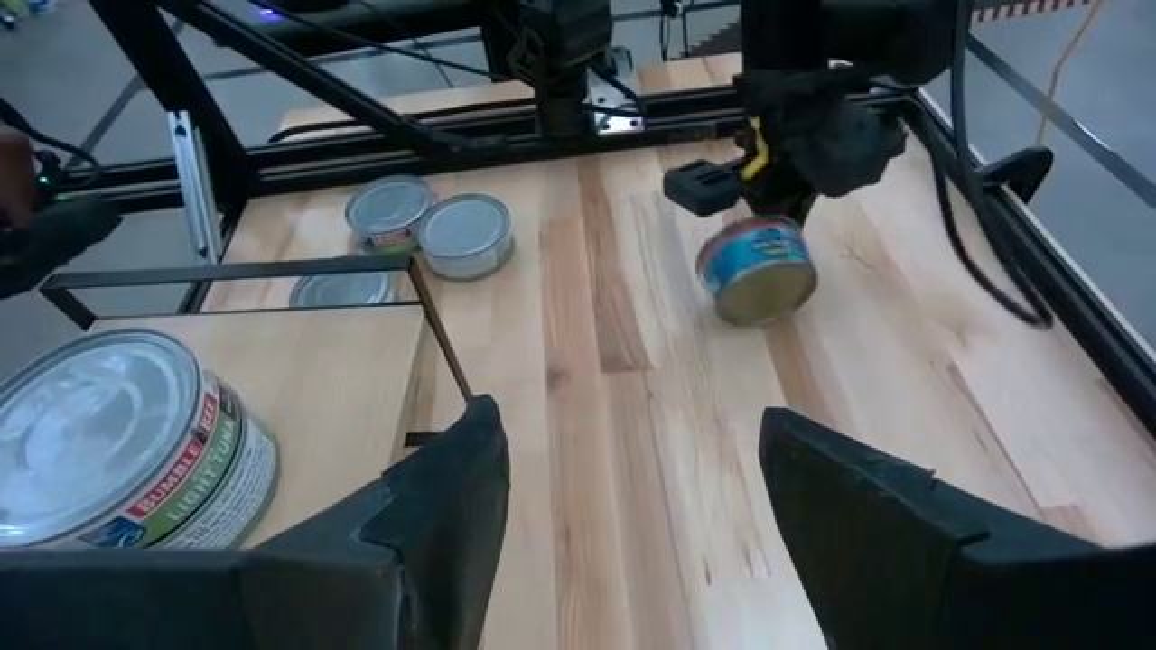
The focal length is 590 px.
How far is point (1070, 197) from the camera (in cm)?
173.0
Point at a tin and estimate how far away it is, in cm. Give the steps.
Location: (466, 233)
Endpoints: (421, 245), (512, 230)
Span in the image = √((512 - 421)² + (245 - 230)²) = 92 px
Actual span ≈ 8.2 cm
Distance = focal length · actual span / span in the image = 590 · 8.2 / 92 = 52.6 cm
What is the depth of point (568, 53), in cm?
53.8
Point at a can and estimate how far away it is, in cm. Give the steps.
Location: (755, 269)
Endpoints: (707, 288), (807, 250)
Span in the image = √((807 - 707)² + (288 - 250)²) = 107 px
Actual span ≈ 7.6 cm
Distance = focal length · actual span / span in the image = 590 · 7.6 / 107 = 41.9 cm
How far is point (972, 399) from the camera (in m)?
0.41
